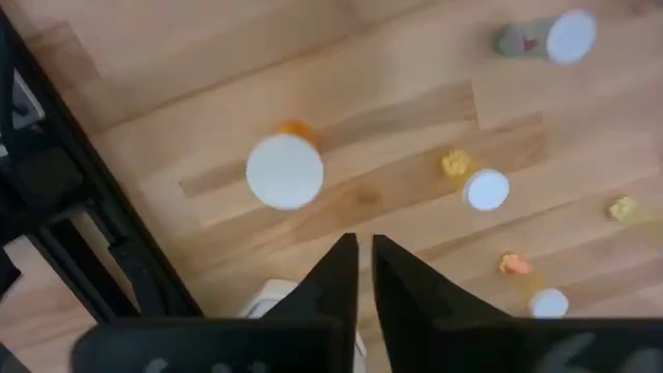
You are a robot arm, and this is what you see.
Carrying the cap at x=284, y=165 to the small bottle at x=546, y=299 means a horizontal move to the right in the frame.
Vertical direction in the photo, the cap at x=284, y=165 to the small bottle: down.
